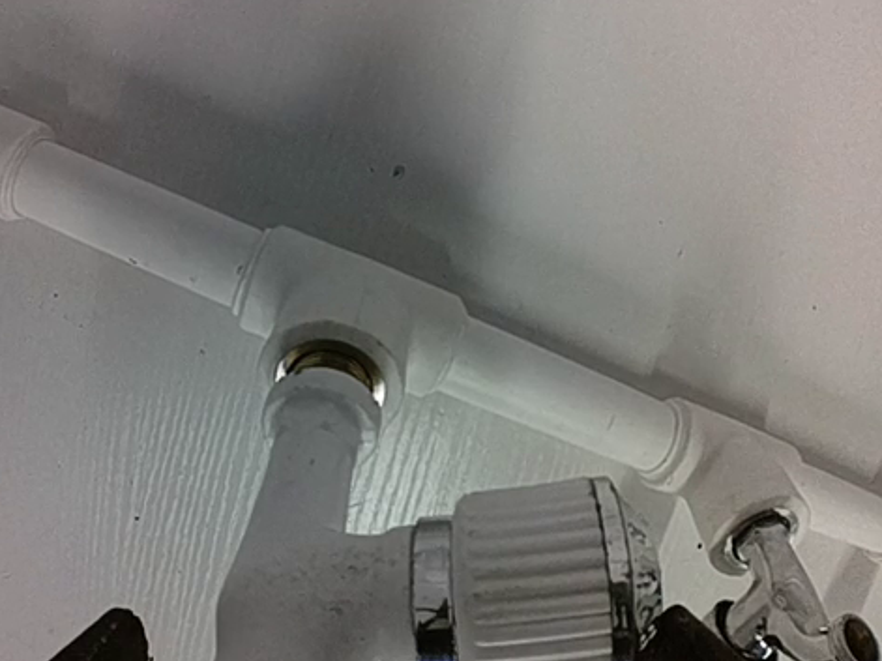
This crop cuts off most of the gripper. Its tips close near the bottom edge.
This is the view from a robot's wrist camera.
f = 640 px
how far do the fingers have to go forward to get to the chrome faucet
Roughly is fine. -> around 4 centimeters
how far should the hand go to the side and up or down to be in front of the chrome faucet
Roughly is fine. -> right: 11 centimeters and down: 5 centimeters
Which way, up or down in its own camera frame, should the end effector shift to point directly at the ribbed knob near (553, 566)? -> up
The ribbed knob near (553, 566), left of the hand or right of it? -> right
